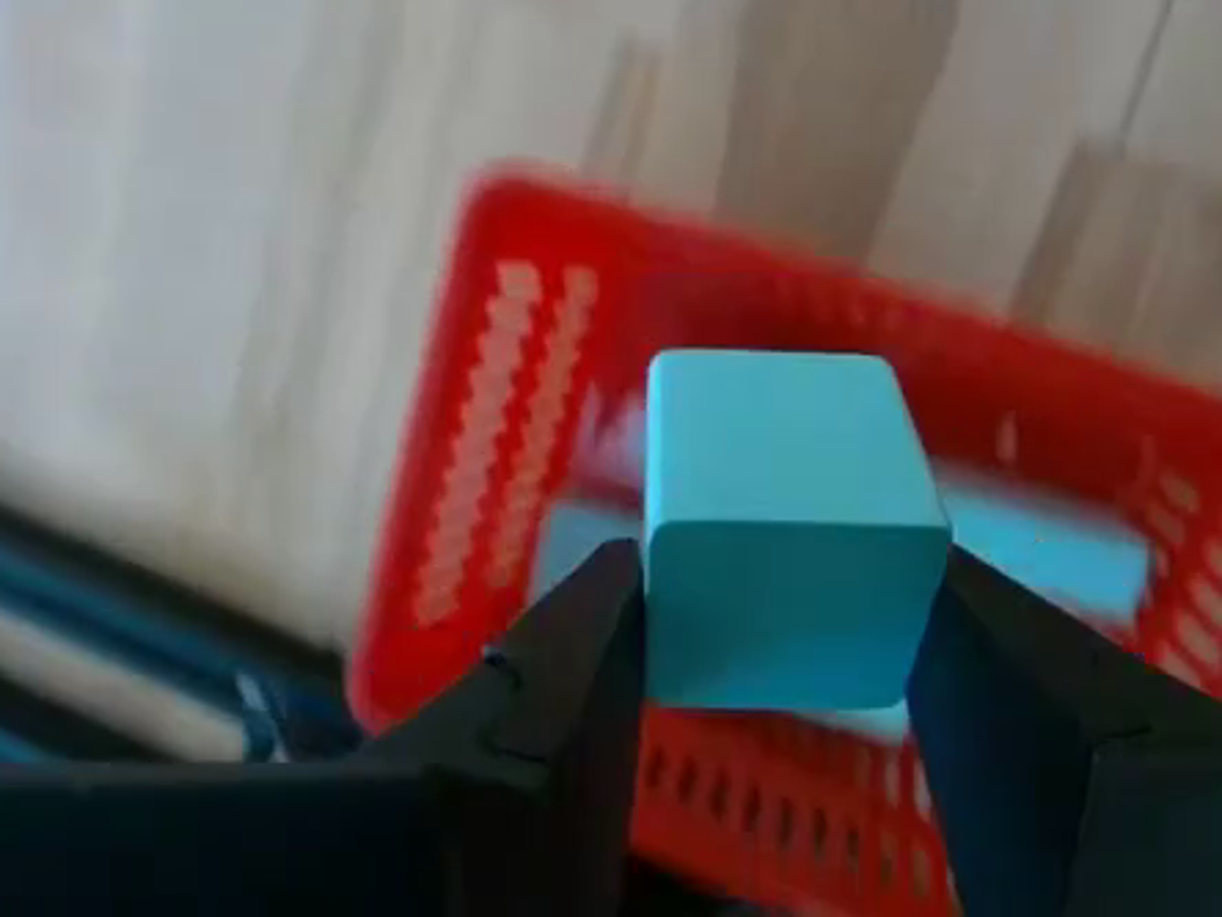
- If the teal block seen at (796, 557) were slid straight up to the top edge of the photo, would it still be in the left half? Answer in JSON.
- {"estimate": "no"}
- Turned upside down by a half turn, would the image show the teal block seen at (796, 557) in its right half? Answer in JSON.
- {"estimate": "no"}
